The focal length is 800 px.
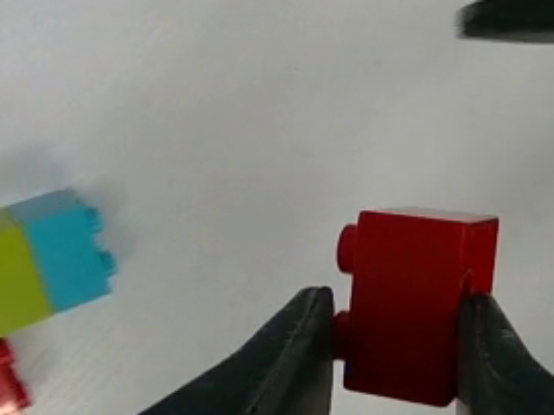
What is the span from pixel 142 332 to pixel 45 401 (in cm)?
4.1

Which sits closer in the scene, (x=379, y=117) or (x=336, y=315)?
(x=336, y=315)

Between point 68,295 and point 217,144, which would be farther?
point 217,144

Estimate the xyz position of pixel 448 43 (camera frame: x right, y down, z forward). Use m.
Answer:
(0.080, -0.076, 0.364)

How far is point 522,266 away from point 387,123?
11.9 cm

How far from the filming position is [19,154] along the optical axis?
28.6cm

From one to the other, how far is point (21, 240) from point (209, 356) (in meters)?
0.101

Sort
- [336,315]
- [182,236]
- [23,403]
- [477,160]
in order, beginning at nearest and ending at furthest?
1. [336,315]
2. [23,403]
3. [182,236]
4. [477,160]

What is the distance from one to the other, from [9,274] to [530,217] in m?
0.260

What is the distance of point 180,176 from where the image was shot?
314mm

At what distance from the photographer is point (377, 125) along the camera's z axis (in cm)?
35.3

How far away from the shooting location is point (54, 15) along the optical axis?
0.932 feet

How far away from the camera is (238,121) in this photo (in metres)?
0.321

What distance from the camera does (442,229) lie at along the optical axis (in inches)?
5.20

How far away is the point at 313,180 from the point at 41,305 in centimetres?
12.3

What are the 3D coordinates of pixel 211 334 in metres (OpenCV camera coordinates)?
(-0.025, 0.051, 0.331)

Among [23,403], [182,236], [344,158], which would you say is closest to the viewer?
[23,403]

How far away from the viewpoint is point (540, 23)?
0.135m

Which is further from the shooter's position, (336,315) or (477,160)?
(477,160)

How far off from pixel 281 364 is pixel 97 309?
0.694 ft

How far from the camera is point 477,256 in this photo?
0.137m

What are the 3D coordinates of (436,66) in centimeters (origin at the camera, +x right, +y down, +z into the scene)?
(7.4, -6.5, 36.2)

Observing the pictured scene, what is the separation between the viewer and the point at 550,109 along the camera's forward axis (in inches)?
15.81
